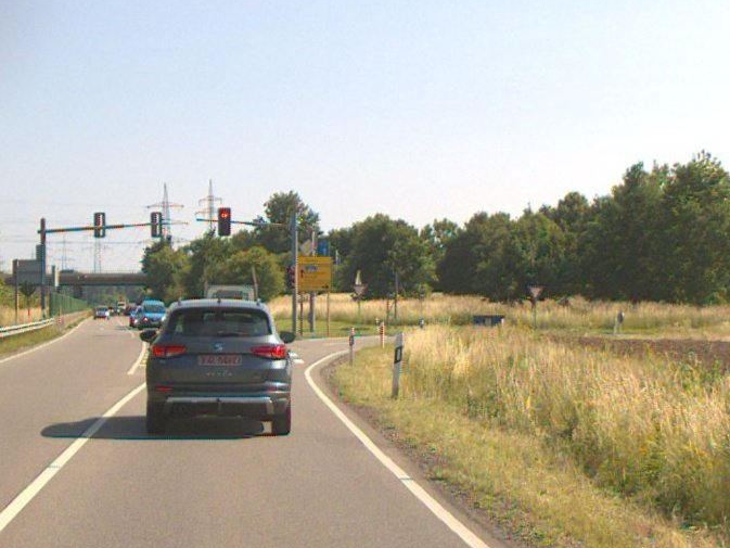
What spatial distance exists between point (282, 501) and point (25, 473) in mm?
3021

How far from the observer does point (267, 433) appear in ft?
70.3

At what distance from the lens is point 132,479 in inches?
614

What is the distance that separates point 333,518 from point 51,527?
6.93 feet

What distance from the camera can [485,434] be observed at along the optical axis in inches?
851

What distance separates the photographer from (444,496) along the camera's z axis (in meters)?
14.6

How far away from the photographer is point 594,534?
12117 mm

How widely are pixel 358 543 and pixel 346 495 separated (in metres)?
3.19

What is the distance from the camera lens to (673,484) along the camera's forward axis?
15.6m

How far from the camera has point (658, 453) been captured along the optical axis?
16544 millimetres

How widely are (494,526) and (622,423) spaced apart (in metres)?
6.63

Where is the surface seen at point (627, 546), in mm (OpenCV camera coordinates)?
(1696, 1686, 11495)

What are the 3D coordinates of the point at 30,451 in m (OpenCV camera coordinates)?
(-3.52, 1.79, 18.28)

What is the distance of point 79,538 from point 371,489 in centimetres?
394

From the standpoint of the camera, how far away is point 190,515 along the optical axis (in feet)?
42.4

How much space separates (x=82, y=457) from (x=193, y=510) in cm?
471

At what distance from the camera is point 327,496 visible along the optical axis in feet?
47.3

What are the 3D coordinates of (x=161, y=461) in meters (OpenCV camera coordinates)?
(-2.04, 1.79, 17.40)
